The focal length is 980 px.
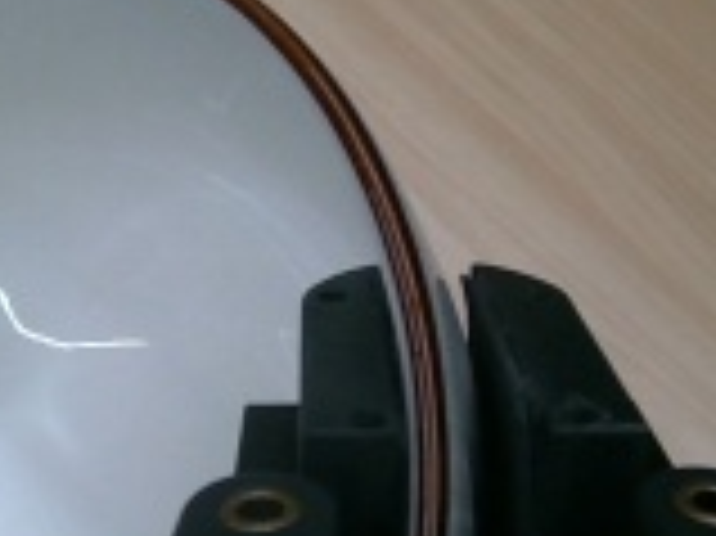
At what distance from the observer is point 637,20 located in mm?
400

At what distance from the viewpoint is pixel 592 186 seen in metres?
0.366

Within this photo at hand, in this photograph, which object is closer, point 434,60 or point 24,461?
point 24,461

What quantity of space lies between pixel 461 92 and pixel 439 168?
1.39 inches

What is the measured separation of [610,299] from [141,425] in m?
0.217

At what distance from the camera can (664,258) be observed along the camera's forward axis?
1.169 ft

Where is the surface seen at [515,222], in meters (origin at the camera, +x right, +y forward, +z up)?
(0.057, 0.358, 0.016)

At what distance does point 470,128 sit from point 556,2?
72 mm

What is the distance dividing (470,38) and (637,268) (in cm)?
11.2

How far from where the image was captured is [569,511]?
0.075 meters

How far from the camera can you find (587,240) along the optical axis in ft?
1.170

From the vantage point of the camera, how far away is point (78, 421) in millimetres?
176

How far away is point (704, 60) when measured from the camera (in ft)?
1.293

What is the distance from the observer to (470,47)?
38.7cm

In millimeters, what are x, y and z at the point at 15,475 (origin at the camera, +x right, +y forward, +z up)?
(-63, 178, -38)

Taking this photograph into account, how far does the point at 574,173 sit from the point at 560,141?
0.046 ft

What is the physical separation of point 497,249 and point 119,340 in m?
0.204

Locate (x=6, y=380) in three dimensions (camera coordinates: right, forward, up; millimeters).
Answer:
(-64, 178, -21)

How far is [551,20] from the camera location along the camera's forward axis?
39.6 cm
